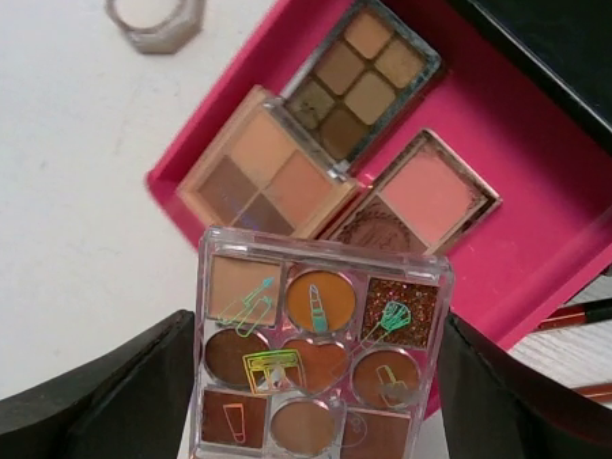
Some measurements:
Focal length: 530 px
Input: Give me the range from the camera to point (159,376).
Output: 11.1 cm.
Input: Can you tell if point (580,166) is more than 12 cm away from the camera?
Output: Yes
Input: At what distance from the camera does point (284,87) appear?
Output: It's about 25.8 cm away.
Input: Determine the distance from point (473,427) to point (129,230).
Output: My estimate is 34.5 cm.
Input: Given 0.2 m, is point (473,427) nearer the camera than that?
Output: Yes
